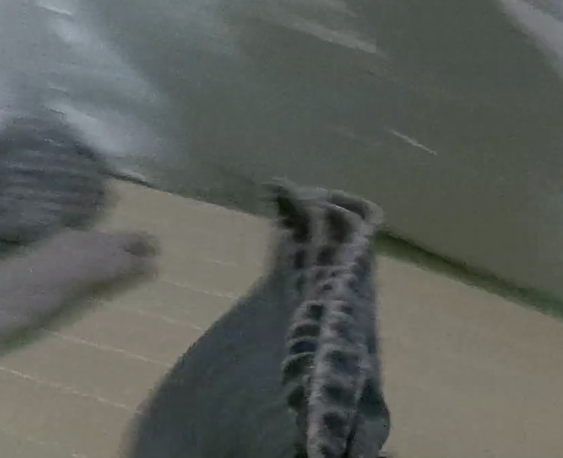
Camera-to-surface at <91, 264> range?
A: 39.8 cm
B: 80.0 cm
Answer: A
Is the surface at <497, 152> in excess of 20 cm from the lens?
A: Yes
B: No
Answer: A
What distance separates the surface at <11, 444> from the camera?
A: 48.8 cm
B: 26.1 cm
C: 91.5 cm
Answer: B
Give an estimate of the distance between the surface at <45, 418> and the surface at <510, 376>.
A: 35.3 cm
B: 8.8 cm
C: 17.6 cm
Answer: A
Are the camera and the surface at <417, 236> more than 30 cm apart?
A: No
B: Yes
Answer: B
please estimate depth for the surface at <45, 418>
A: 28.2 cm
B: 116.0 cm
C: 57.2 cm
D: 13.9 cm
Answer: A
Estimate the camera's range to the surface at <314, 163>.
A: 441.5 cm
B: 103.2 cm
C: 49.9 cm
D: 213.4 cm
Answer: C
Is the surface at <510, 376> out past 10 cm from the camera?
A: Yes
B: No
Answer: A
